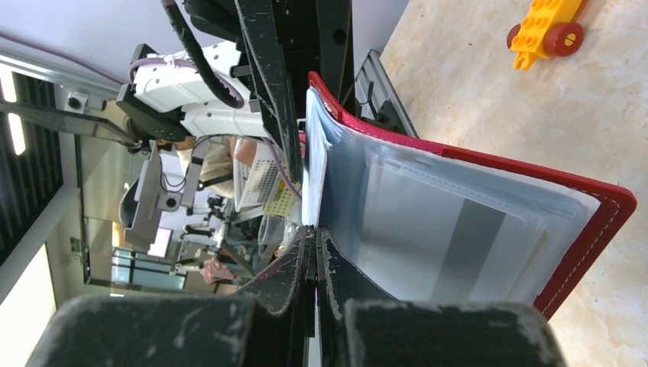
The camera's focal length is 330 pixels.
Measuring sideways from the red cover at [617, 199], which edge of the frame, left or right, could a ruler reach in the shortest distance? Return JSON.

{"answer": "right"}

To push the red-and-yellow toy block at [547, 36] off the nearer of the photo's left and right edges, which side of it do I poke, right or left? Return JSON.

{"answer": "left"}

